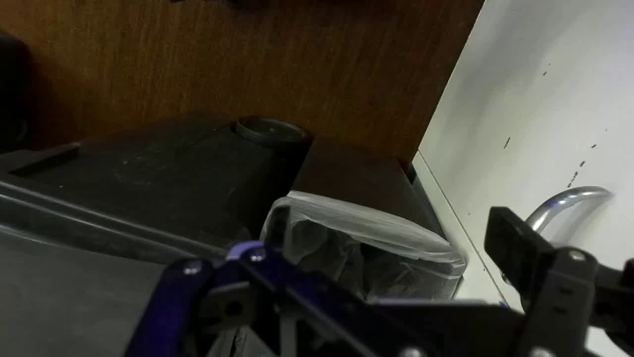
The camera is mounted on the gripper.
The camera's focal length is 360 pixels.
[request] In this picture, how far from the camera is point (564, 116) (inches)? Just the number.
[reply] 21.8
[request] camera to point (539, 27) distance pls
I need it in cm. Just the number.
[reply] 75.4
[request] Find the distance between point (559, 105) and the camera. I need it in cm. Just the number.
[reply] 57.7
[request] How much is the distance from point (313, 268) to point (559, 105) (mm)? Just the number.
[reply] 631
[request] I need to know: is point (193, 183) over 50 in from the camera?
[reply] No
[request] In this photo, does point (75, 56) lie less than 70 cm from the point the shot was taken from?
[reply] No
